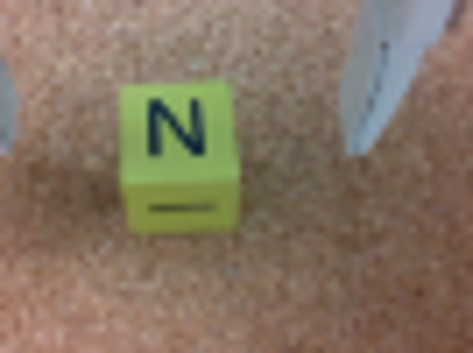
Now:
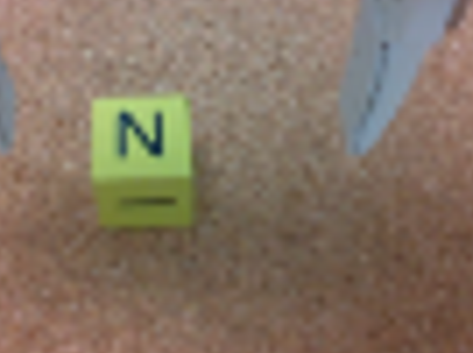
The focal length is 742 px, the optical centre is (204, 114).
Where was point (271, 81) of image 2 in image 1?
[318, 59]
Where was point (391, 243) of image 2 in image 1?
[464, 249]
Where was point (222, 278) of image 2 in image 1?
[271, 292]
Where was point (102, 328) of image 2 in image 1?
[136, 351]
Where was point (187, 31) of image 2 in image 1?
[220, 2]
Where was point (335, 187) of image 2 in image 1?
[396, 183]
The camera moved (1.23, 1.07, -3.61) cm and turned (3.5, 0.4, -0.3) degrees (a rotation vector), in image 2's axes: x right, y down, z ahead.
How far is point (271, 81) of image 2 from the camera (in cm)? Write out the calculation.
Same point in image 1: (318, 59)
Lens distortion: small
With the camera's turn undone = (318, 59) rotated by (-3.5, -0.4, 0.3) degrees = (313, 105)
Parallax in x = 313 - 271 = 42 px
Pixels from centre = 313 - 204 = 109 px
Depth = (focal length * move right - pixels from centre * move ahead) / parallax = (742 * 1.23 - 109 * (-3.61)) / 42 = (912.66 - (-393.49)) / 42 = 1306.15 / 42 = 31.1 cm
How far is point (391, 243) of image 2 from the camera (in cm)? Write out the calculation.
Same point in image 1: (464, 249)
Lens distortion: small
With the camera's turn undone = (464, 249) rotated by (-3.5, -0.4, 0.3) degrees = (461, 297)
Parallax in x = 461 - 391 = 70 px
Pixels from centre = 461 - 204 = 257 px
Depth = (focal length * move right - pixels from centre * move ahead) / parallax = (742 * 1.23 - 257 * (-3.61)) / 70 = (912.66 - (-927.77)) / 70 = 1840.43 / 70 = 26.3 cm
